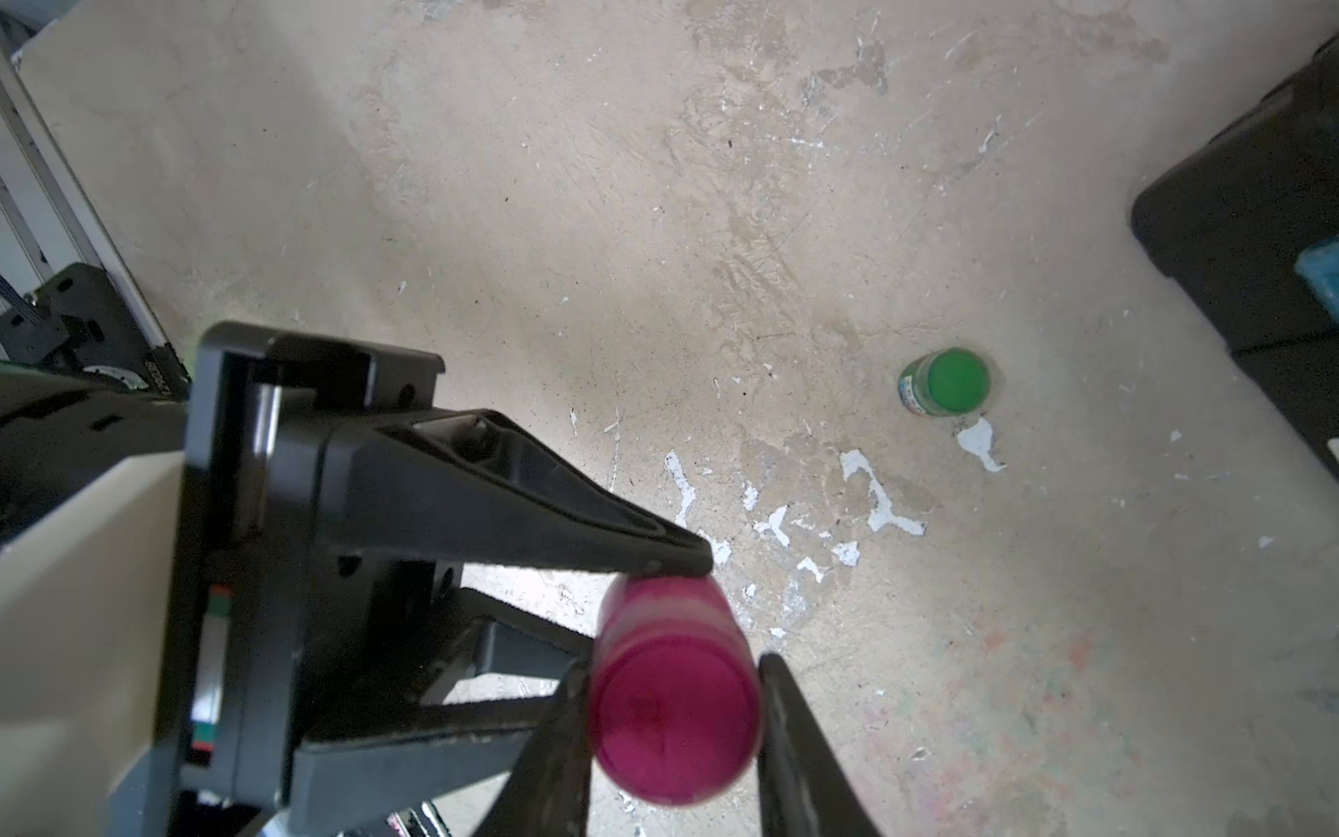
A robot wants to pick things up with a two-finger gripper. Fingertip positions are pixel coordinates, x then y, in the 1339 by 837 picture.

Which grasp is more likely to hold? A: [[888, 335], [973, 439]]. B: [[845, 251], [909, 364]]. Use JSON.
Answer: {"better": "A", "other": "finger_hits_object"}

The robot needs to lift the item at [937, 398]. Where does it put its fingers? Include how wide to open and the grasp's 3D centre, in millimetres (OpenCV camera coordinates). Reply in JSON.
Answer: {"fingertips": [[918, 340], [942, 437]], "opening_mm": 54, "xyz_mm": [152, -16, 270]}

